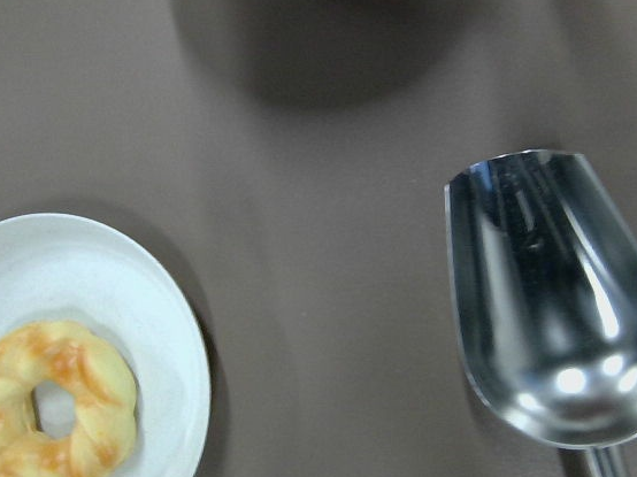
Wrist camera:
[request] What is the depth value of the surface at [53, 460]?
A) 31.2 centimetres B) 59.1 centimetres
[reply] A)
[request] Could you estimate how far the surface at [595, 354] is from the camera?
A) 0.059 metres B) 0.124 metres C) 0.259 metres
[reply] C)
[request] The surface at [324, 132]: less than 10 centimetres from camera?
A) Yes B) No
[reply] B)
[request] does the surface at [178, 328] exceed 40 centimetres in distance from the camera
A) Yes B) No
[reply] B)
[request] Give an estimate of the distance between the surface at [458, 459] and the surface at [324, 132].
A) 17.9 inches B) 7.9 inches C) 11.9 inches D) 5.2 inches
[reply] B)
